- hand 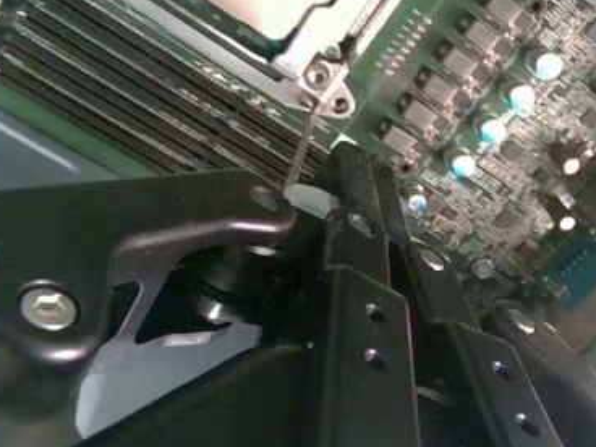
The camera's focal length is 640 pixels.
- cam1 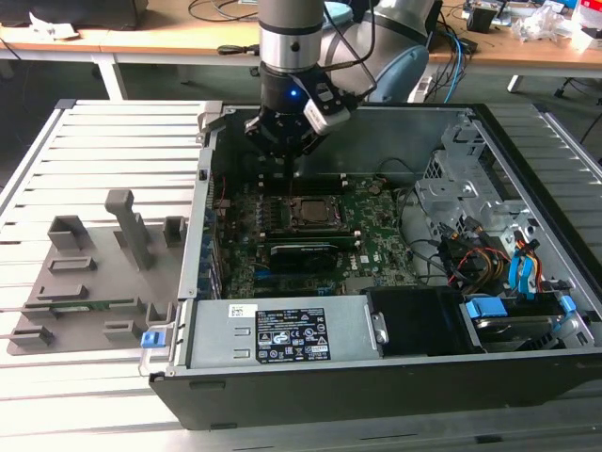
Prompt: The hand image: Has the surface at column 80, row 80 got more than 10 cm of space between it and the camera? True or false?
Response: true

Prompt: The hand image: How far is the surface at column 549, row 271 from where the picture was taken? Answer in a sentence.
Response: The surface at column 549, row 271 sits about 24.6 cm away.

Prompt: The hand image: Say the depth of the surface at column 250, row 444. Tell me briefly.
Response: 7.1 cm.

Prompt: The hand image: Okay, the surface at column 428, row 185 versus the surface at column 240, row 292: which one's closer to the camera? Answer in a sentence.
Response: It's the surface at column 240, row 292.

